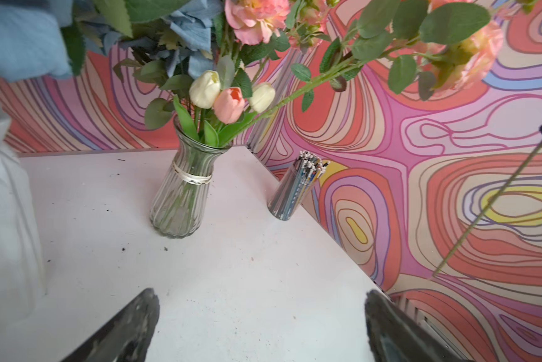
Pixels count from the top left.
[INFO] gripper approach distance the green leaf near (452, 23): 169 millimetres.
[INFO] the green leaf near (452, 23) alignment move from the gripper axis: Right 179 millimetres and up 123 millimetres.
